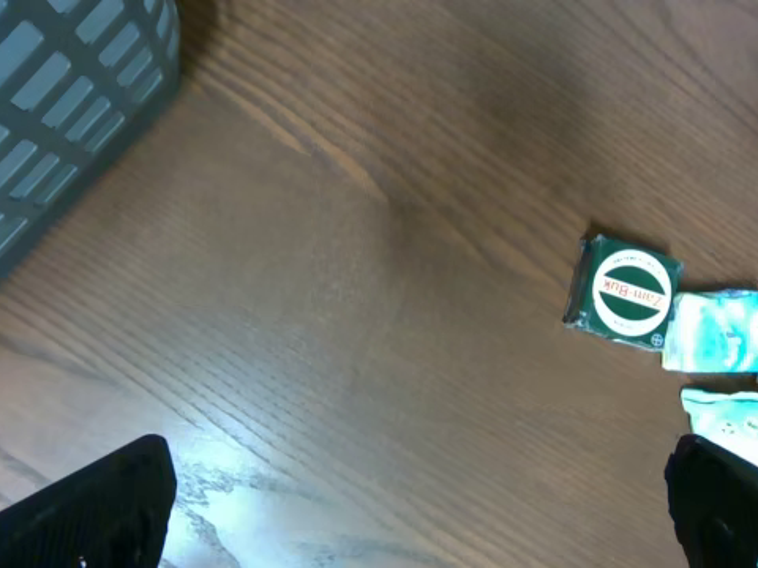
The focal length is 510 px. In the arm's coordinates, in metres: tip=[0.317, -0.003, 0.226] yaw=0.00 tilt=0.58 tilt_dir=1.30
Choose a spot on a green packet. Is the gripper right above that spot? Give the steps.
Green packet: pixel (624, 284)
Spot straight below the gripper: (349, 374)
Offset right in the image ~ 0.173 m
Offset up in the image ~ 0.059 m
Image right, in the arm's axes = (cos(yaw), sin(yaw)) = (cos(0.00), sin(0.00)) = (1.000, 0.000)
Image up, in the arm's axes = (-sin(yaw), cos(yaw)) = (0.000, 1.000)
Move = offset right * image right + offset up * image up = 0.173 * (1.000, 0.000) + 0.059 * (0.000, 1.000) = (0.173, 0.059) m
Target = tip + move = (0.317, -0.003) + (0.173, 0.059) = (0.490, 0.056) m
Length of the move = sqrt(0.173**2 + 0.059**2) = 0.183 m
Lined up (within 0.02 m)? 0.183 >= 0.02, so no
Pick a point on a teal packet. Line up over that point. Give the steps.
Teal packet: pixel (722, 340)
Spot straight below the gripper: (349, 374)
Offset right in the image ~ 0.239 m
Offset up in the image ~ 0.024 m
Image right, in the arm's axes = (cos(yaw), sin(yaw)) = (cos(0.00), sin(0.00)) = (1.000, 0.000)
Image up, in the arm's axes = (-sin(yaw), cos(yaw)) = (0.000, 1.000)
Move = offset right * image right + offset up * image up = 0.239 * (1.000, 0.000) + 0.024 * (0.000, 1.000) = (0.239, 0.024) m
Target = tip + move = (0.317, -0.003) + (0.239, 0.024) = (0.556, 0.021) m
Length of the move = sqrt(0.239**2 + 0.024**2) = 0.240 m
Lined up before the move (within 0.02 m)? 0.240 >= 0.02, so no
